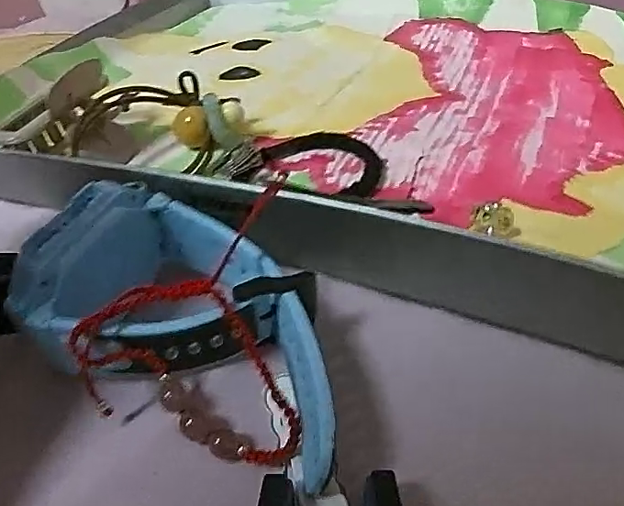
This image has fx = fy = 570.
For this image, determine the depth of the surface at x=108, y=11. In m, please. -> 1.469 m
Which one is more distant from the lens: the surface at x=139, y=328 or the surface at x=306, y=145? -> the surface at x=306, y=145
What's the distance from my viewpoint to the surface at x=211, y=396 in m? -> 0.144 m
The surface at x=522, y=90 from the surface at x=108, y=11, distance in m? -> 1.519 m
Please tell me the depth of the surface at x=288, y=123 as seen from the camera. In m, please. -> 0.251 m
What's the range from the camera to the surface at x=522, y=90 in m? -> 0.274 m
Depth estimate for the surface at x=134, y=49, please. In m, please. -> 0.344 m
